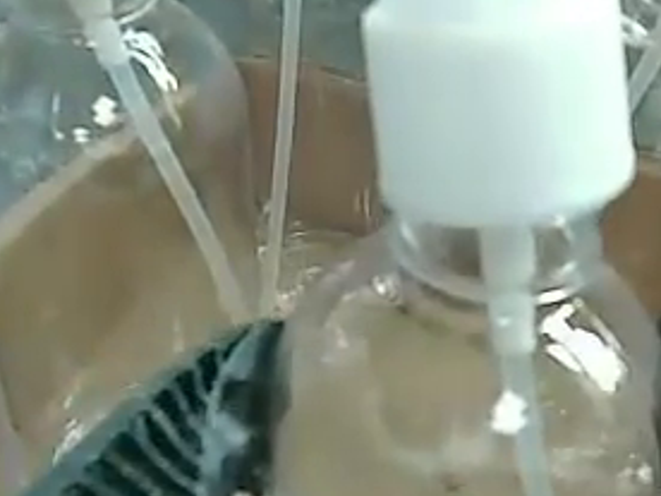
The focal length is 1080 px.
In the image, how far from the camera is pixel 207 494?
0.10m

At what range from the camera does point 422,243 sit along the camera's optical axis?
98mm

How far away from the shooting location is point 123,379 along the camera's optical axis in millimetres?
225

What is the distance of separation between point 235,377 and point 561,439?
3.4cm

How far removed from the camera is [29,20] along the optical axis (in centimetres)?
13.6

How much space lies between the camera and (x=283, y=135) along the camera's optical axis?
0.670ft

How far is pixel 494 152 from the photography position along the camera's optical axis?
0.09 metres

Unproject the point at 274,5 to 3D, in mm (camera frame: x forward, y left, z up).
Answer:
(190, 10, 43)

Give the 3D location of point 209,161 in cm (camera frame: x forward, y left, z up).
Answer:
(16.2, 1.8, 1.3)

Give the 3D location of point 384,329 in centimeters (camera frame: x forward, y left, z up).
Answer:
(10.5, -0.5, -0.8)

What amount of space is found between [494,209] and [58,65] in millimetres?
72

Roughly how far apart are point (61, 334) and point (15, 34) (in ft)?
0.29

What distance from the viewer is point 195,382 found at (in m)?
0.11

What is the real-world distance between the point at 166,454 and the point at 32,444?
0.379 feet

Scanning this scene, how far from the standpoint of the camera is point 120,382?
22.4 cm

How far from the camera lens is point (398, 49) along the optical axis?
0.290ft
